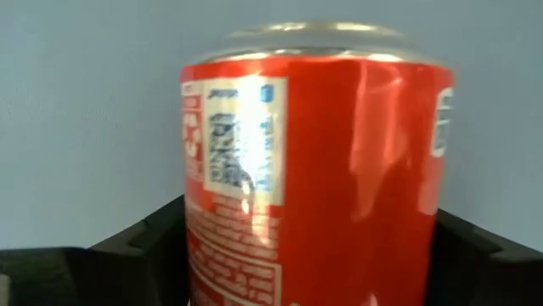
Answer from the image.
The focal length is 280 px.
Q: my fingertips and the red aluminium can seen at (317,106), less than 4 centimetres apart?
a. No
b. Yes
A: a
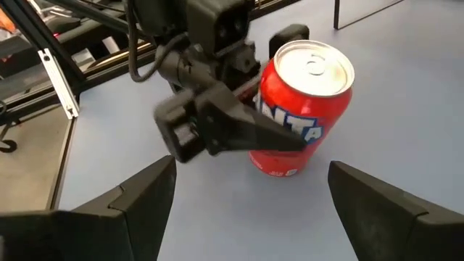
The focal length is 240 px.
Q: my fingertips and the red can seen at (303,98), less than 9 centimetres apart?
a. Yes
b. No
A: a
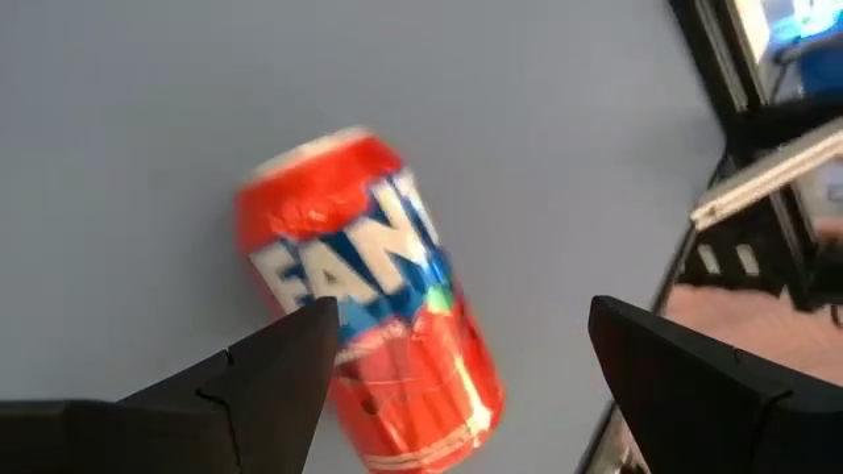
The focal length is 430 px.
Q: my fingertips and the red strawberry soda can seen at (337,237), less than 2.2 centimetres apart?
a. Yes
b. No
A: b
